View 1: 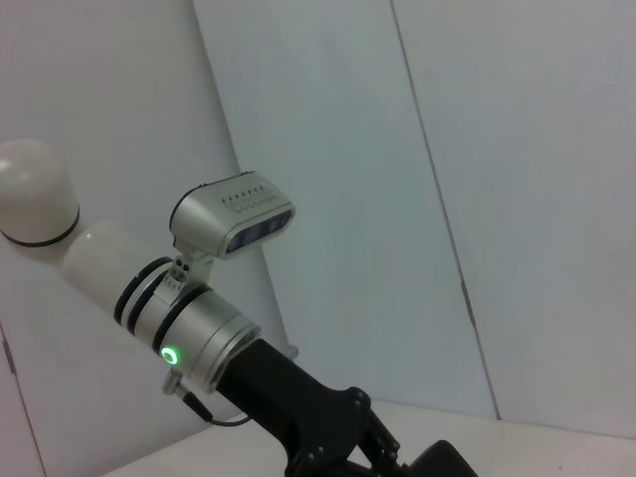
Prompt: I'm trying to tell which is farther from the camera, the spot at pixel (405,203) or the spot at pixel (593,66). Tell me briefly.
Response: The spot at pixel (405,203) is farther.

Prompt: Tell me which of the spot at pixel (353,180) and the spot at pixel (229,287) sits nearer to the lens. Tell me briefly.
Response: The spot at pixel (353,180) is closer to the camera.

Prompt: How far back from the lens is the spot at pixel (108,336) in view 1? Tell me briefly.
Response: I'd estimate 95.9 centimetres.

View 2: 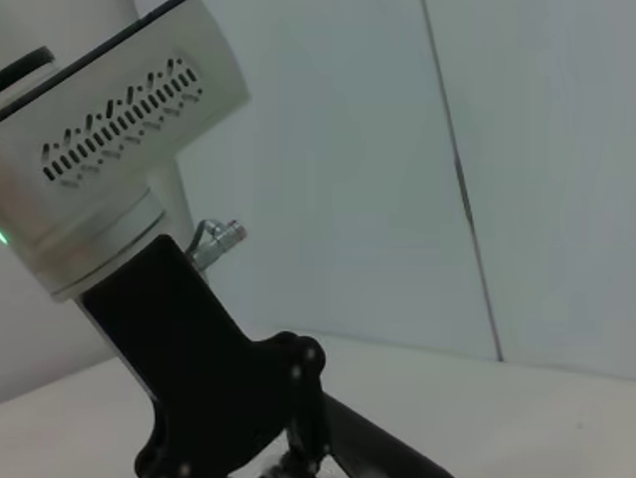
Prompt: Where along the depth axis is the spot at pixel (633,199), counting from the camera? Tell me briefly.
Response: Close to 61.9 centimetres.

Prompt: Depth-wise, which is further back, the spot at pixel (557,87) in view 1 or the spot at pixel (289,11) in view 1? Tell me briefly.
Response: It would be the spot at pixel (289,11) in view 1.

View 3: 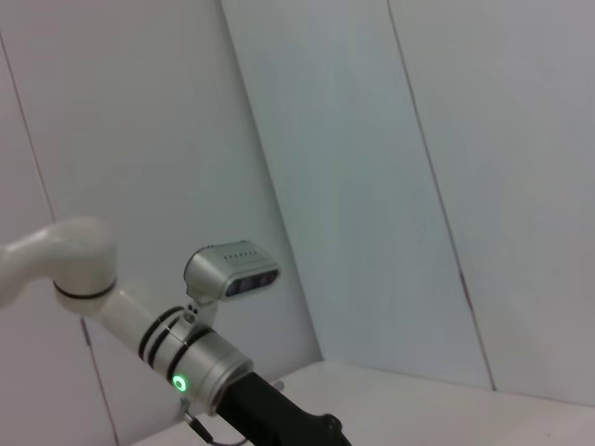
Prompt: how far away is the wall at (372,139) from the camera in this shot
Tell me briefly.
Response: That's 78.9 centimetres.

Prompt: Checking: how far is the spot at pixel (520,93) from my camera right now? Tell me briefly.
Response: It's 57.3 centimetres away.

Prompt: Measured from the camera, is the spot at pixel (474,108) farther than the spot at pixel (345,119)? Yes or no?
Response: No

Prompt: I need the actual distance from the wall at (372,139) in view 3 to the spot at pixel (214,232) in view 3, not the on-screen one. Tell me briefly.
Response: Roughly 38.5 centimetres in a straight line.

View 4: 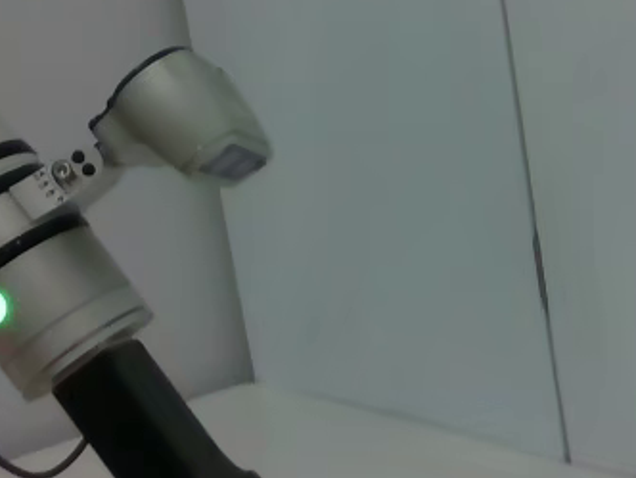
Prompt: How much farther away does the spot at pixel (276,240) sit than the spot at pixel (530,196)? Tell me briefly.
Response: The spot at pixel (276,240) sits 28.8 centimetres further back.

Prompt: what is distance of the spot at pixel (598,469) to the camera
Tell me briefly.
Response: About 73.2 centimetres from the camera.

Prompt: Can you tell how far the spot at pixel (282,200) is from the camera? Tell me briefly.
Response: Estimated at 99.2 centimetres.

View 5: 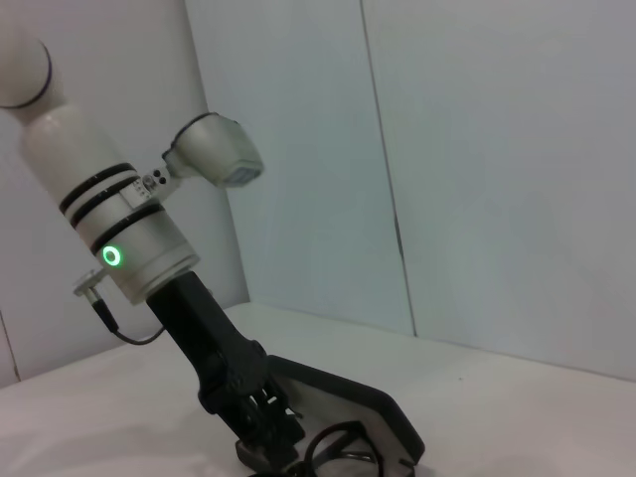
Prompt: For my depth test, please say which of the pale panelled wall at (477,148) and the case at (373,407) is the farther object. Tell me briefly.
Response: It would be the pale panelled wall.

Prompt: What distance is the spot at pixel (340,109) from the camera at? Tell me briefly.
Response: Its depth is about 76.3 centimetres.

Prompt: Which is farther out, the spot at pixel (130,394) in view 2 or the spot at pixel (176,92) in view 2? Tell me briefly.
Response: The spot at pixel (130,394) in view 2 is deeper.

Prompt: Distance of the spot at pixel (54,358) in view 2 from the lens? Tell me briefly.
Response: Close to 102.4 centimetres.

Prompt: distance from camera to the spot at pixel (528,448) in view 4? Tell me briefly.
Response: About 78.7 centimetres.

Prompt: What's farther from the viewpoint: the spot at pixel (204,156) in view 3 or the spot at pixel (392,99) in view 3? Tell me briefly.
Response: The more distant is the spot at pixel (204,156) in view 3.

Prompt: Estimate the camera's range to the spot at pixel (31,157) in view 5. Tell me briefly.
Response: The spot at pixel (31,157) in view 5 sits about 43.7 centimetres away.

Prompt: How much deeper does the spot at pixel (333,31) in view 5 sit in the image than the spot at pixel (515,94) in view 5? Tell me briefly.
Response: Approximately 17.5 centimetres.

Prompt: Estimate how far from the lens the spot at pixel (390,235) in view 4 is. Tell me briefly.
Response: 86.7 centimetres from the camera.

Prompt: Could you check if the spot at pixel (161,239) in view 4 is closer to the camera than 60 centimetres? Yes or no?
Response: No

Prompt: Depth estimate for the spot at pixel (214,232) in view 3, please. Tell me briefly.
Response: 103.8 centimetres or so.

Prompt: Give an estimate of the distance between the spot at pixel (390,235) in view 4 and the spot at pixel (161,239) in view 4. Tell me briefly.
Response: Approximately 29.5 centimetres.

